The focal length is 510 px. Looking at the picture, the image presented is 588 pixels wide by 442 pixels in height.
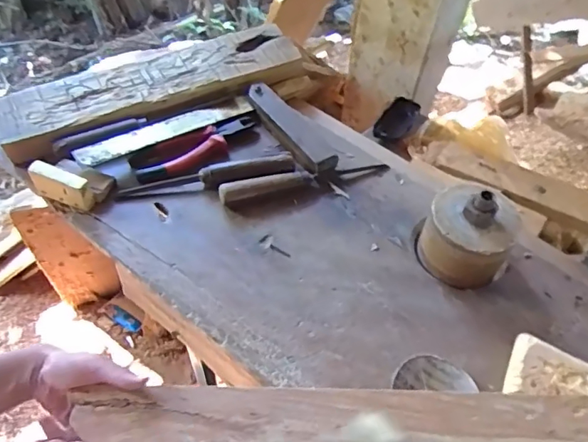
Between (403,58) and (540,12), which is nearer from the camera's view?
(403,58)

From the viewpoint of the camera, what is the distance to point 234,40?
85.5cm

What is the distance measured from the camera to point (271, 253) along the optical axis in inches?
24.97

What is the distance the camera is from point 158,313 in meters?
0.643

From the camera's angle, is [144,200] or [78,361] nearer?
[78,361]

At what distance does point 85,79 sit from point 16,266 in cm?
109.4

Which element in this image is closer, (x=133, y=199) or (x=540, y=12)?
(x=133, y=199)

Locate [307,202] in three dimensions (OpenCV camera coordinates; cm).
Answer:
(1.9, -2.4, 68.3)

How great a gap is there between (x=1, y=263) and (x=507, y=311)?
1.655 meters

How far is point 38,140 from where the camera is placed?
696mm

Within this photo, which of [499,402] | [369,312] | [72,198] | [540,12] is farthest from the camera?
[540,12]

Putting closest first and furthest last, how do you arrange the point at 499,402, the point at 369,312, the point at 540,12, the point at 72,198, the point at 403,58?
the point at 499,402
the point at 369,312
the point at 72,198
the point at 403,58
the point at 540,12

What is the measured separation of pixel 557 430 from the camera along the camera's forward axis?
0.460m

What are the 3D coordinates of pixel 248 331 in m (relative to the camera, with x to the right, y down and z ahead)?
(-0.051, 0.122, 0.567)

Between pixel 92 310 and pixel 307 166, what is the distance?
41.24 inches

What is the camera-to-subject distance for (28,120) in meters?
0.724

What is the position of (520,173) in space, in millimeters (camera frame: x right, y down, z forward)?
(352, -74, 793)

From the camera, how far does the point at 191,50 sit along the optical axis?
32.29 inches

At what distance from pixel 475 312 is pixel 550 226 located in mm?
242

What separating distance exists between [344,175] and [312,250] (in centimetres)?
13.2

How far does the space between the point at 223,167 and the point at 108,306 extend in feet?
2.993

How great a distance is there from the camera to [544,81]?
235.8 cm

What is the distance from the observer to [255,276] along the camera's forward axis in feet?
2.005
